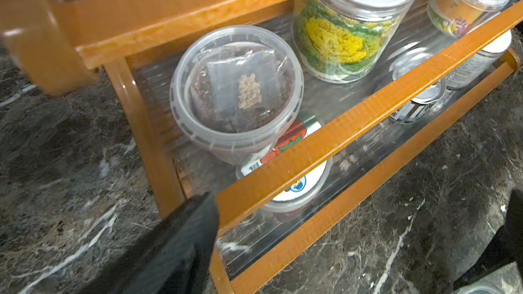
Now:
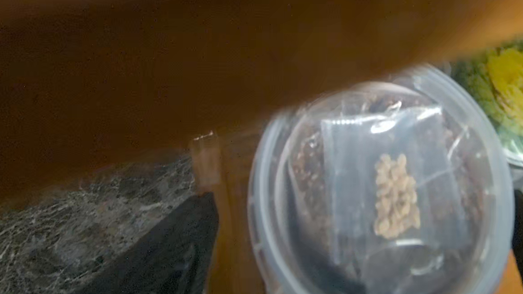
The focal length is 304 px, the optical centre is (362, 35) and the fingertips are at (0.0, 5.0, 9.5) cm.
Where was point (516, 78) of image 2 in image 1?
[317, 32]
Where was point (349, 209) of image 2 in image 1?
[225, 101]
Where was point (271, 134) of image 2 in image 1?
[178, 73]
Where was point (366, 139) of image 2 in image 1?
[233, 69]
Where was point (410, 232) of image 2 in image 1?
[256, 104]
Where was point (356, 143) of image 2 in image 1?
[228, 71]
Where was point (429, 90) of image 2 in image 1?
[268, 42]
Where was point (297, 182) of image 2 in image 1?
[197, 96]
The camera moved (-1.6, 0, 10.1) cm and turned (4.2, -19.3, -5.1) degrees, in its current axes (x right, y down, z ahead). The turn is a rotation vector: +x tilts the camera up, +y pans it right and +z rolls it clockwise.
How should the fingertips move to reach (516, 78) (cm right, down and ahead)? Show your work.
Match in image 1: (317, 32)
Lens distortion: small
With the camera's turn undone = (317, 32) rotated by (-4.2, 19.3, 5.1) degrees = (420, 55)
Disparity in x = 420 - 516 = -96 px
Pixels from centre = 420 - 362 = 58 px
Depth = (focal length * move right - pixels from centre * move ahead) / disparity = (304 * (-1.6) - 58 * 10.1) / (-96) = (-486.4 - 585.8) / (-96) = -1072.2 / (-96) = 11.2 cm
Right of the camera = (x - centre x) * depth / focal length = (516 - 362) * 11.2 / 304 = 5.7 cm
Down from the camera = (y - centre y) * depth / focal length = (78 - 35) * 11.2 / 304 = 1.6 cm
Offset = (right, down, depth) - fingertips = (5.7, 1.6, 11.2) - (0.0, 5.0, 9.5) = (5.7, -3.4, 1.7) cm
Is that point where the fingertips would close? no
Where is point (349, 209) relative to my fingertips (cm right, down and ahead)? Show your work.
Match in image 1: (225, 101)
Lens distortion: small
With the camera's turn undone = (225, 101) rotated by (-4.2, 19.3, 5.1) degrees = (329, 111)
Disparity in y = 111 - 209 = -98 px
Pixels from centre = 111 - 35 = 76 px
Depth = (focal length * move down - pixels from centre * move ahead) / disparity = (304 * 0 - 76 * 10.1) / (-98) = (0 - 767.6) / (-98) = -767.6 / (-98) = 7.8 cm
Right of the camera ~ -0.3 cm
Down from the camera ~ 4.2 cm
Offset = (right, down, depth) - fingertips = (-0.3, 4.2, 7.8) - (0.0, 5.0, 9.5) = (-0.3, -0.8, -1.7) cm
Is that point where the fingertips would close? maybe
